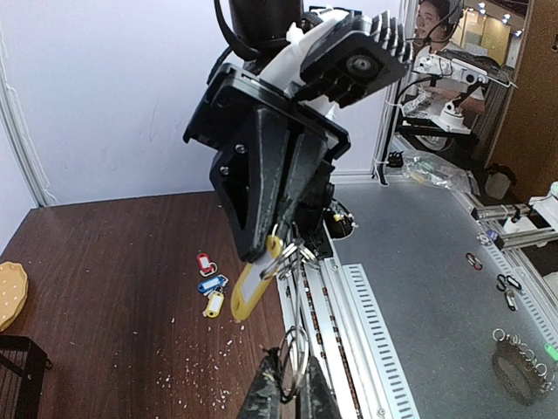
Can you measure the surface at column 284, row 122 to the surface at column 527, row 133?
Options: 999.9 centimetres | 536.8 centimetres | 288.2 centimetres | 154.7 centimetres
288.2 centimetres
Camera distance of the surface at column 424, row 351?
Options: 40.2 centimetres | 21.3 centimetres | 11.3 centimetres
40.2 centimetres
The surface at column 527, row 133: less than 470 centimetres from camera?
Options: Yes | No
Yes
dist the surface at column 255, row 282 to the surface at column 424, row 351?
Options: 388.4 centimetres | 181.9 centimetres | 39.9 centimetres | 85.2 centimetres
39.9 centimetres
